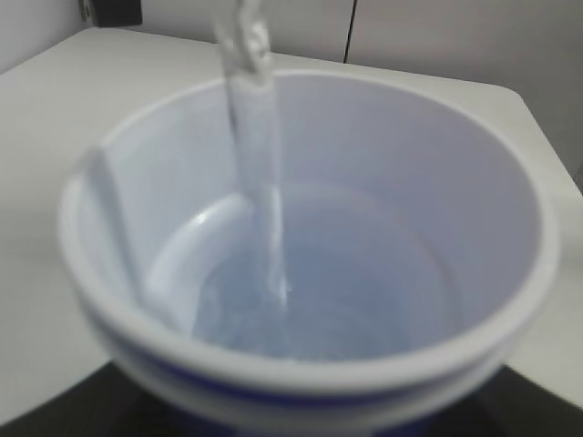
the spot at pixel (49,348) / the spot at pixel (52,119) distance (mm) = 240
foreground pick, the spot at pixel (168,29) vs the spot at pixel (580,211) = spot at pixel (580,211)
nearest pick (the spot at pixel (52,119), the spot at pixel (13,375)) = spot at pixel (13,375)
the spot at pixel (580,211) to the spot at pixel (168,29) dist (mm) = 534
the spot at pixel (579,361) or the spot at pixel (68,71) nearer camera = spot at pixel (579,361)
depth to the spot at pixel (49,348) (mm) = 219
